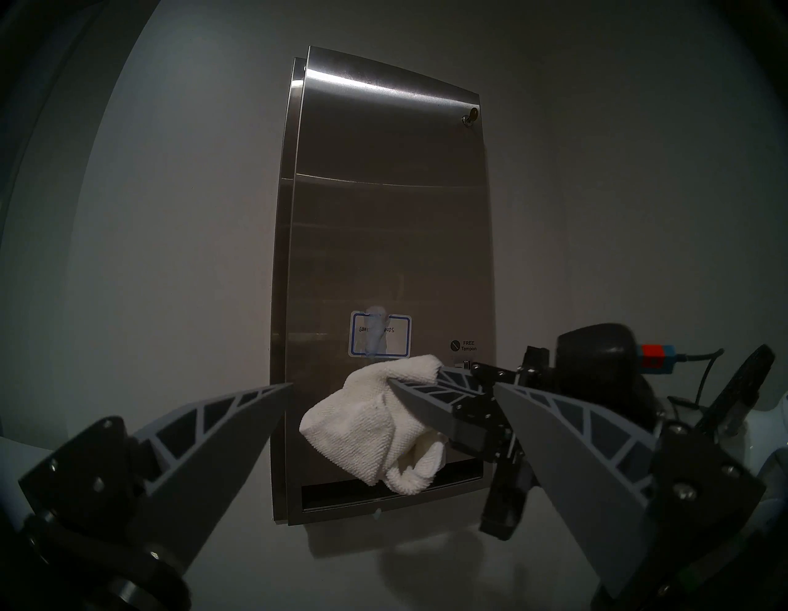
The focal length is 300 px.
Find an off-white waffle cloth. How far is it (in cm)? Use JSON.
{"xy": [367, 426], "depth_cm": 21.5}
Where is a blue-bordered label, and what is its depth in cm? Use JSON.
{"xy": [400, 338], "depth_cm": 40.8}
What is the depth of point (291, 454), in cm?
34.6
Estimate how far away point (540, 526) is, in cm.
54.1
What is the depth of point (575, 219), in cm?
61.4
